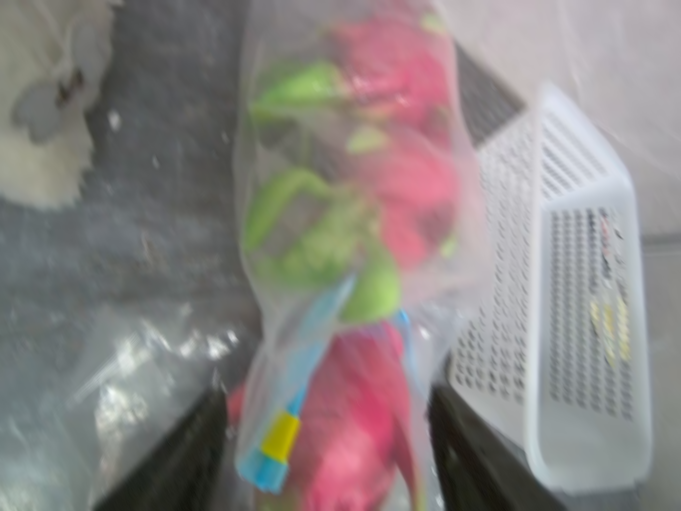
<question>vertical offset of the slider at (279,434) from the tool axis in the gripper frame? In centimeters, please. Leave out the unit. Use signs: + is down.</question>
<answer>2.1</answer>
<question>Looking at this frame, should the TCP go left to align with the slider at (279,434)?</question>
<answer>yes</answer>
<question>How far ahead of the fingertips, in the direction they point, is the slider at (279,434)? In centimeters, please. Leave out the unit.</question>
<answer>0.5</answer>
